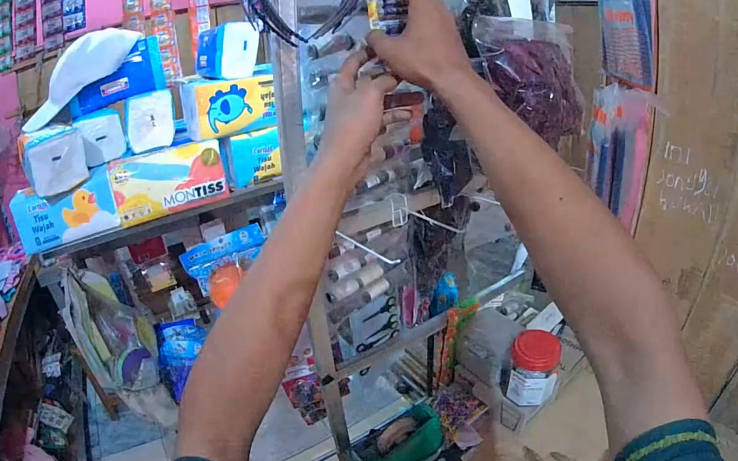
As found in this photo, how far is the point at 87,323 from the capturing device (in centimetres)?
56.3

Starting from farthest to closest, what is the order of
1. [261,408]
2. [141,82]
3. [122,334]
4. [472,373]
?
[472,373]
[122,334]
[141,82]
[261,408]

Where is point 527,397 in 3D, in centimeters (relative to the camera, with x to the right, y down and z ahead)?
(30.6, 34.0, 66.8)

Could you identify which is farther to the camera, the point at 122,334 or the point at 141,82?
the point at 122,334

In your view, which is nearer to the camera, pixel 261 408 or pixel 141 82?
pixel 261 408

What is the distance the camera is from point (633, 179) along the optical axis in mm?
628

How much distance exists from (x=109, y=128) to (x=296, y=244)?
0.473m

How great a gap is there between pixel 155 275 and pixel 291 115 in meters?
0.663

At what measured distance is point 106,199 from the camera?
19.64 inches

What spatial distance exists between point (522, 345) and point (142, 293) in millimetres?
932

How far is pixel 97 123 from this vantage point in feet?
1.659

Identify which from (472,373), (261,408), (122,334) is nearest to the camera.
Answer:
(261,408)

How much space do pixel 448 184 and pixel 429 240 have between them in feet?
0.400

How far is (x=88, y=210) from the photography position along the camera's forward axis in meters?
0.484

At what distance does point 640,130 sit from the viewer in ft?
1.917

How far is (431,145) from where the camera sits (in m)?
0.560

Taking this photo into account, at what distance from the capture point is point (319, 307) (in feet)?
1.781

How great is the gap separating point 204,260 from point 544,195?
0.618 m

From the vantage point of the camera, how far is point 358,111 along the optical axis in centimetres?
31.8

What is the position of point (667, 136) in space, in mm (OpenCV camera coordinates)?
(582, -170, 567)

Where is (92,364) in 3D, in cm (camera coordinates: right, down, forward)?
(-54.7, 28.0, 58.5)

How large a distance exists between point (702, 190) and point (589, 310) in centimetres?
62.3

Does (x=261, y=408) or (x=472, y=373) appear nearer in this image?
(x=261, y=408)
